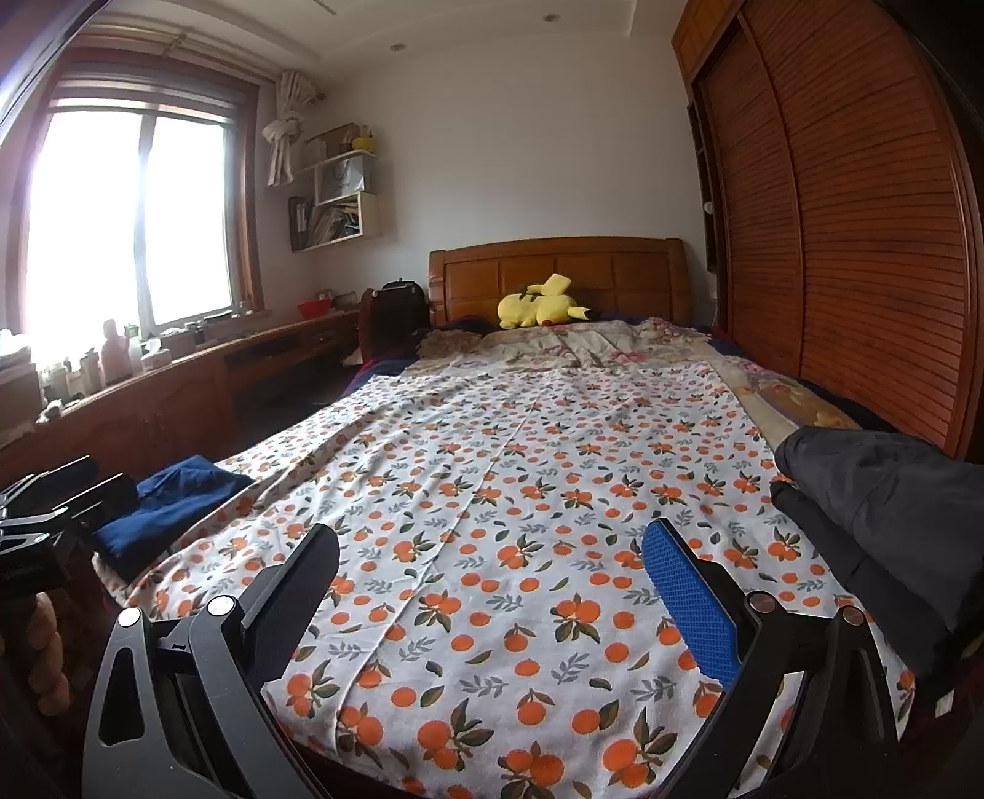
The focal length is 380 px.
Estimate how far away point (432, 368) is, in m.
1.503
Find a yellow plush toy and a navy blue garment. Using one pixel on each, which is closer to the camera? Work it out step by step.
Yellow plush toy: pixel (545, 303), depth ≈ 186.1 cm
Navy blue garment: pixel (189, 489), depth ≈ 54.7 cm
Depths: 54.7 < 186.1
Closer to the camera: navy blue garment
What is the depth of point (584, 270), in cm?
194.4
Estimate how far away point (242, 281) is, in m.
1.759
